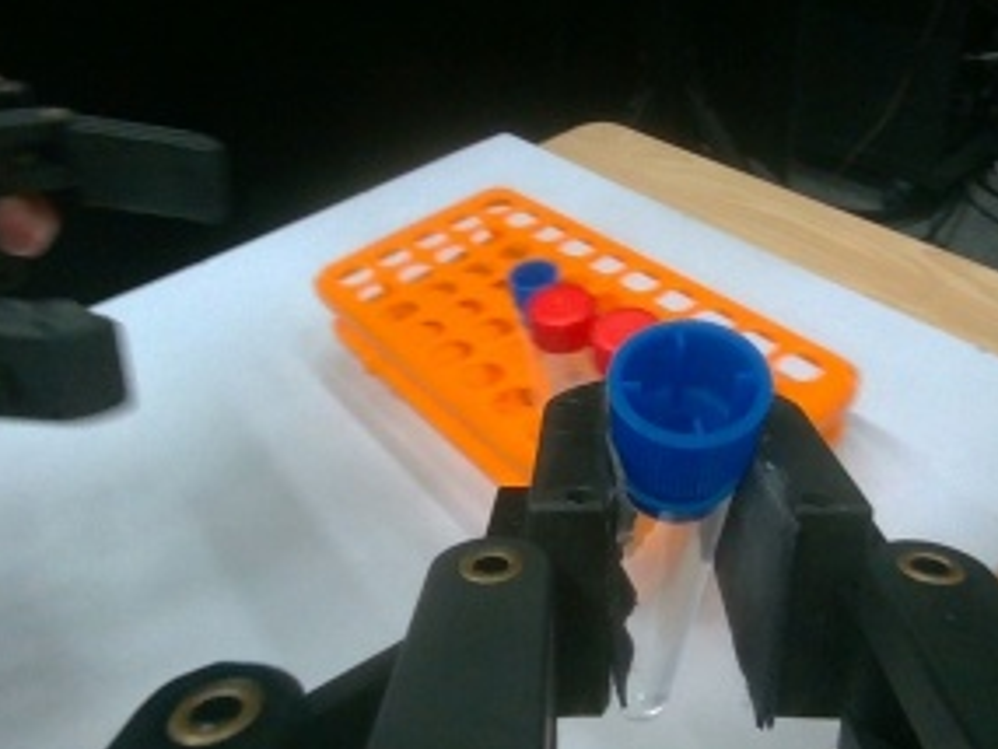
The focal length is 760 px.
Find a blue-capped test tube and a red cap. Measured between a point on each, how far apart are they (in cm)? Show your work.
Blue-capped test tube: at (688, 376), depth ≈ 8.5 cm
Red cap: at (562, 309), depth ≈ 21.8 cm
Offset in the image plane ≈ 3.1 cm
Depth offset = 21.8 - 8.5 = 13.3 cm
Total distance = sqrt(offset in the image plane^2 + depth offset^2) = sqrt(3.1^2 + 13.3^2) = 13.7 cm
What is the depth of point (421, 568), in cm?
30.3
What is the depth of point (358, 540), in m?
0.317
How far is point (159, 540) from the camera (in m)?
0.325
